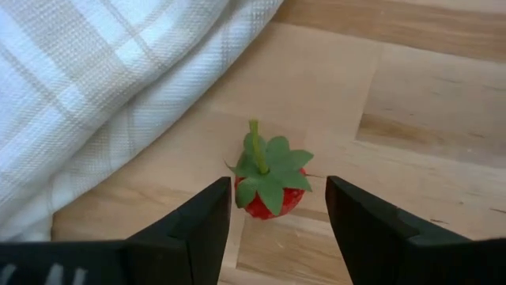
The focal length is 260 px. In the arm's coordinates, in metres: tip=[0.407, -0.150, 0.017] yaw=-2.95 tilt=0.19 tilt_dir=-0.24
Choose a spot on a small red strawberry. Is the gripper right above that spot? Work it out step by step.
Small red strawberry: pixel (271, 185)
Going straight down, the gripper lands at: (283, 186)
Offset right in the picture ~ -0.004 m
Offset up in the picture ~ 0.005 m
Picture right, in the arm's axes = (cos(yaw), sin(yaw)) = (cos(-2.95), sin(-2.95)) = (-0.982, -0.190)
Picture up, in the arm's axes = (-sin(yaw), cos(yaw)) = (0.190, -0.982)
Move = offset right * picture right + offset up * picture up = -0.004 * (-0.982, -0.190) + 0.005 * (0.190, -0.982) = (0.005, -0.004) m
Target = tip + move = (0.407, -0.150) + (0.005, -0.004) = (0.412, -0.154) m
Length of the move = sqrt(0.005**2 + (-0.004)**2) = 0.006 m
Lined up (within 0.02 m)? 0.006 < 0.02, so yes
